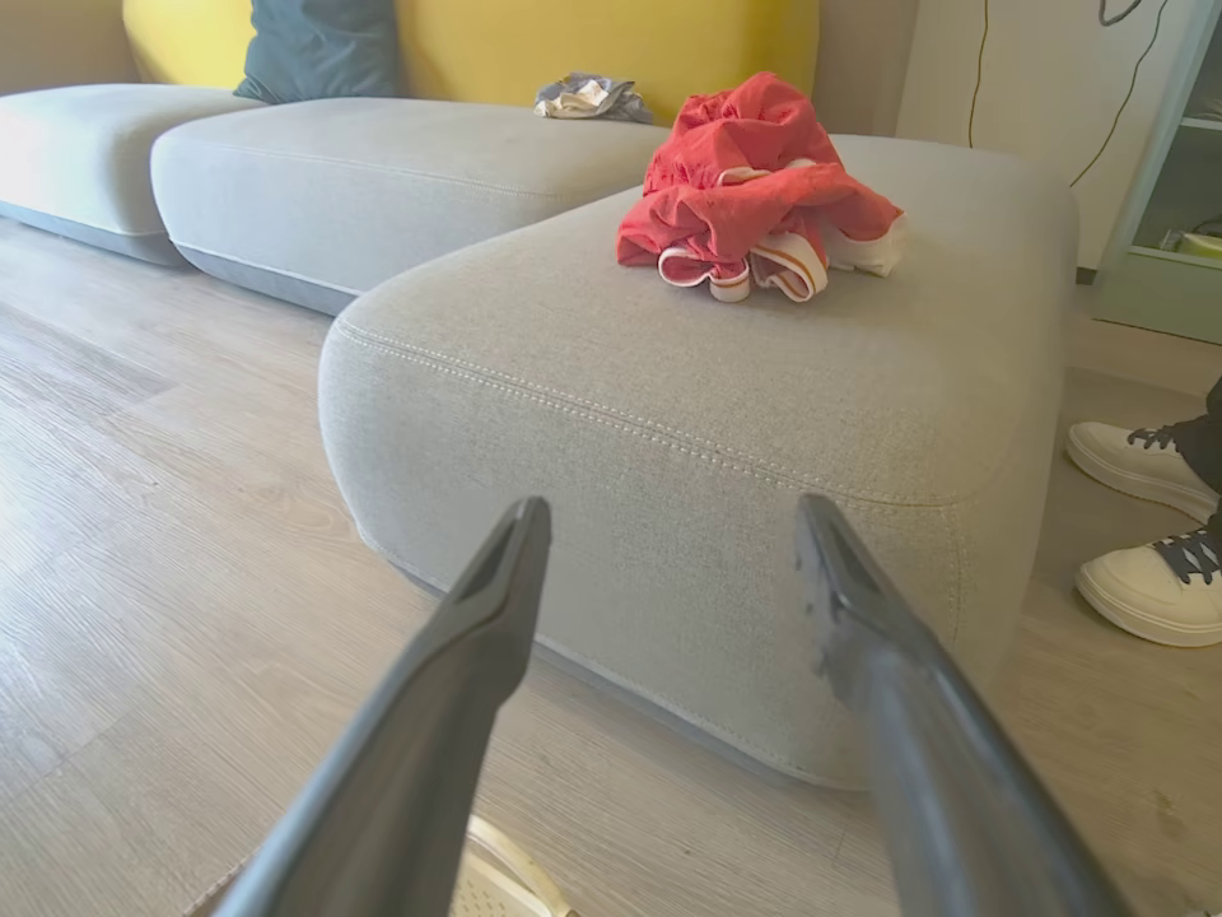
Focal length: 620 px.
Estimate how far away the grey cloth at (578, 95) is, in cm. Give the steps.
Real size ≈ 18.9 cm
Edge pixels: (538, 93), (642, 99)
Size in pixels = sqrt((642 - 538)^2 + (99 - 93)^2) = 104 px
Depth = focal length * real size / size in pixels = 620 * 18.9 / 104 = 112.7 cm
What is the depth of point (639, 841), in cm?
48.8
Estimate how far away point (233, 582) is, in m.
0.688
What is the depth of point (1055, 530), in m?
0.820
